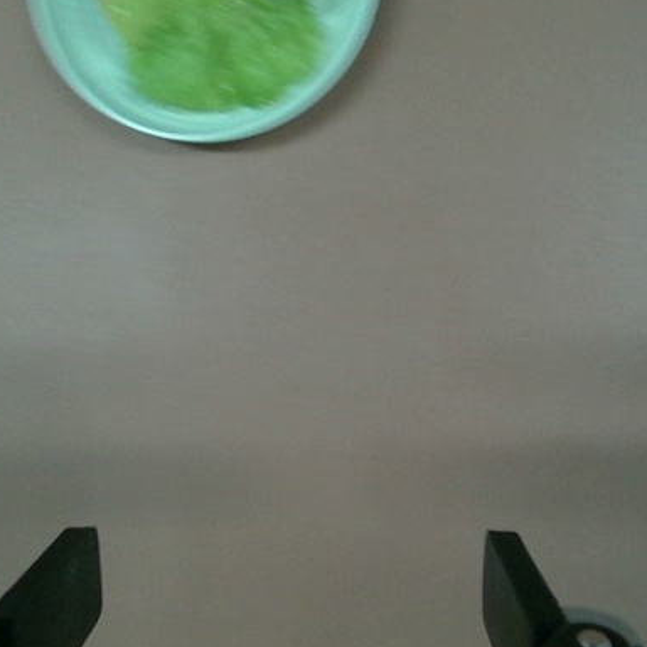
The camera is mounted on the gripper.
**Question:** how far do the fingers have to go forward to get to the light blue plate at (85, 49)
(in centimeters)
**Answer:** 23.5 cm

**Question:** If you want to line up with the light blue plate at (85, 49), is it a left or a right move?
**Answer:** left

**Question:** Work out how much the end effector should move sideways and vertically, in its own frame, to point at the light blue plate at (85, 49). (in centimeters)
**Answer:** 13.5 cm left, then 20.2 cm up

